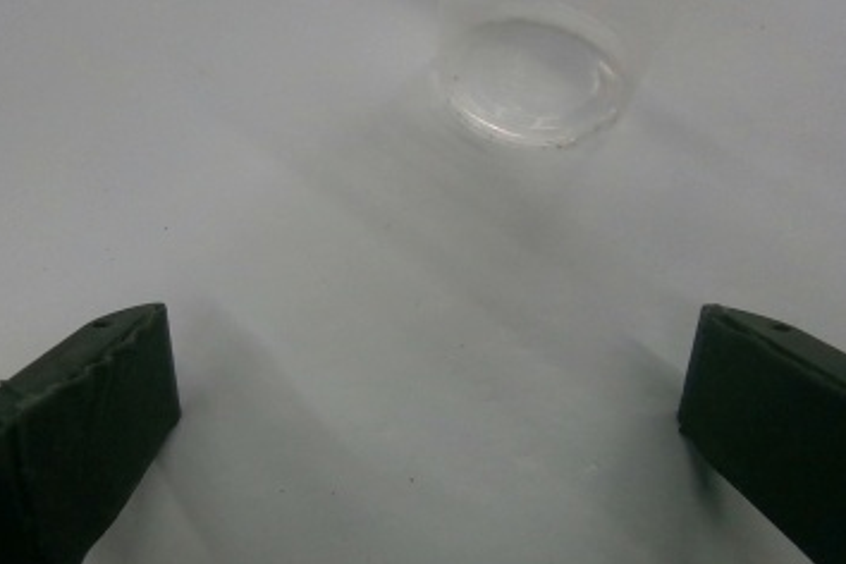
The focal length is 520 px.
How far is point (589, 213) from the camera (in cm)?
11.6
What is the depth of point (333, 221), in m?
0.11
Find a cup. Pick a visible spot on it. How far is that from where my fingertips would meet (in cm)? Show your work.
Where the fingertips would meet: pixel (417, 324), depth ≈ 11.2 cm
Cup: pixel (541, 56), depth ≈ 13.7 cm
Ahead = object depth - fingertip depth = 13.7 - 11.2 = 2.5 cm
Right of the fingertips ≈ 3.5 cm
Down from the fingertips ≈ -6.9 cm
Total distance = √(ahead² + right² + down²) = √(2.5² + 3.5² + (-6.9)²) = 8.1 cm
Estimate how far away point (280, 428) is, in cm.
9.5
